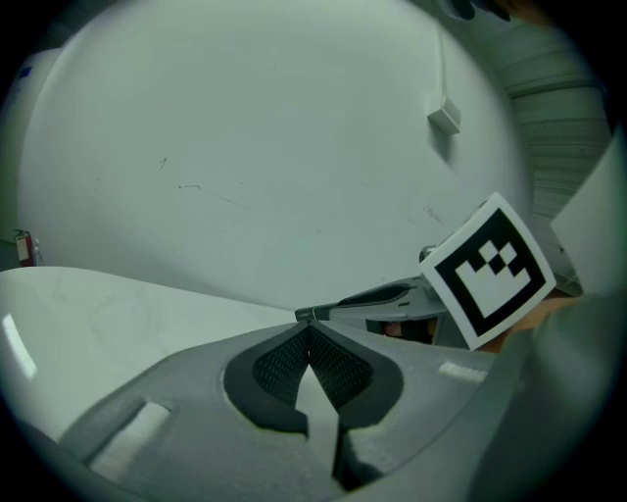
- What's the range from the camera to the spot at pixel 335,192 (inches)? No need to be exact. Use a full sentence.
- From where the picture was taken, the spot at pixel 335,192 is about 10 inches away.
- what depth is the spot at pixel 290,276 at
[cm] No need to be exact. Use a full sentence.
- The camera is separated from the spot at pixel 290,276 by 28 centimeters.
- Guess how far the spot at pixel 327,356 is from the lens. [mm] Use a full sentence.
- The distance between the lens and the spot at pixel 327,356 is 78 millimeters.
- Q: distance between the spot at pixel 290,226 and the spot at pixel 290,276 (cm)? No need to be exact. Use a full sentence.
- The straight-line distance between the spot at pixel 290,226 and the spot at pixel 290,276 is 9 centimeters.
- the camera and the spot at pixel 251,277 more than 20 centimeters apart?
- Yes.
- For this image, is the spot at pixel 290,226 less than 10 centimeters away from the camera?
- No.
